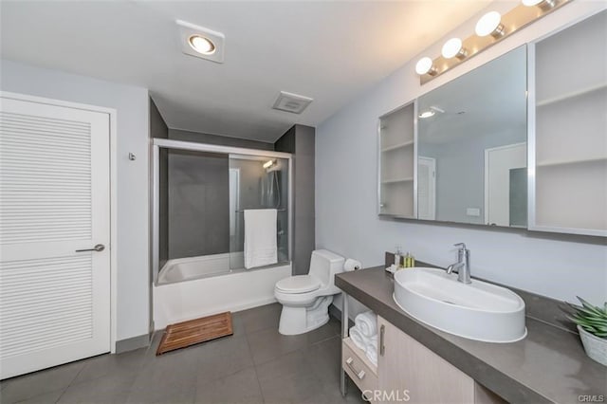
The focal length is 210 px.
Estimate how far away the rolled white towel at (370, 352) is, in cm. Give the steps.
Edge pixels: (375, 339), (375, 366)
Real size ≈ 15.4 cm
Size in pixels = 366 - 339 = 27 px
Depth = focal length · real size / size in pixels = 210 · 15.4 / 27 = 119.8 cm
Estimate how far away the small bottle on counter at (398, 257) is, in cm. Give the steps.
Edge pixels: (397, 246), (397, 269)
Real size ≈ 16.8 cm
Size in pixels = 269 - 246 = 23 px
Depth = focal length · real size / size in pixels = 210 · 16.8 / 23 = 153.4 cm
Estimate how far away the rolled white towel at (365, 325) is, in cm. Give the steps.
Edge pixels: (368, 311), (367, 336)
Real size ≈ 15.5 cm
Size in pixels = √((368 - 367)² + (336 - 311)²) = 25 px
Depth = focal length · real size / size in pixels = 210 · 15.5 / 25 = 130.2 cm
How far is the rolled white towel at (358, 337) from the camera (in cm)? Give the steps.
Edge pixels: (349, 329), (367, 346)
Real size ≈ 15.2 cm
Size in pixels = √((367 - 349)² + (346 - 329)²) = 25 px
Depth = focal length · real size / size in pixels = 210 · 15.2 / 25 = 127.7 cm
